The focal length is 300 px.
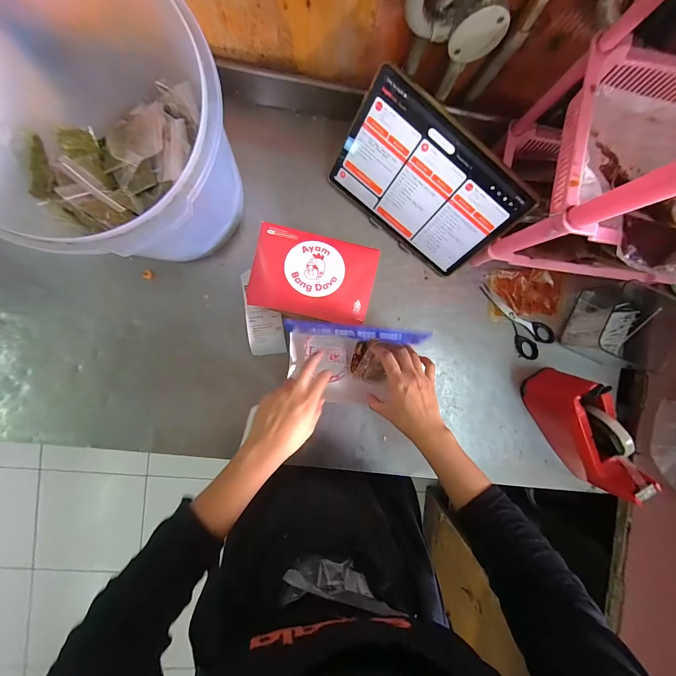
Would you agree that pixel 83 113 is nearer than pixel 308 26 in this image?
No

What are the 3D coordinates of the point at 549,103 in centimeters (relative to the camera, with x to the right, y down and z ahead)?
(26.1, -29.0, 37.6)

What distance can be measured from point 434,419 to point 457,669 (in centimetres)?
22.5

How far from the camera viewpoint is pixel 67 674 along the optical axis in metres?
0.240

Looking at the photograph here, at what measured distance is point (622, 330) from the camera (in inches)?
20.40

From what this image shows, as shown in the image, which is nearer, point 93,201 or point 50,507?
point 93,201

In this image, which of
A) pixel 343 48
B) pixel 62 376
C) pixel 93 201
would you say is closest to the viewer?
pixel 93 201

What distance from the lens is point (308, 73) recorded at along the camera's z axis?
45.4cm

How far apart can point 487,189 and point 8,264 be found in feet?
2.330

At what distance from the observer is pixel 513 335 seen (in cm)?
52.4

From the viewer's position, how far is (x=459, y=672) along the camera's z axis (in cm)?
19.4

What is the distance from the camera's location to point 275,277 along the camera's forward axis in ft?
1.378

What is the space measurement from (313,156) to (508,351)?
0.465m

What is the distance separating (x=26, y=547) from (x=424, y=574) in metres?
1.982

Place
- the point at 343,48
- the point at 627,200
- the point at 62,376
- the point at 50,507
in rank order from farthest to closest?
the point at 50,507
the point at 62,376
the point at 343,48
the point at 627,200

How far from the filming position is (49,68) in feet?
1.308

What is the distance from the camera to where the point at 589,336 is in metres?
0.508

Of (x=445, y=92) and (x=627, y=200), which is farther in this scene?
(x=445, y=92)

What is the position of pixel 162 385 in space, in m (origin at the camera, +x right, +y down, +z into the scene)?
(-0.282, 0.076, 0.488)

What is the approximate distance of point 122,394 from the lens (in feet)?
1.593

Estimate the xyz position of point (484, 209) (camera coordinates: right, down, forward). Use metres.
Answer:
(0.199, -0.174, 0.411)

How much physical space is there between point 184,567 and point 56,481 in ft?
6.237

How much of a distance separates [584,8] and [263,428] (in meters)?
0.582
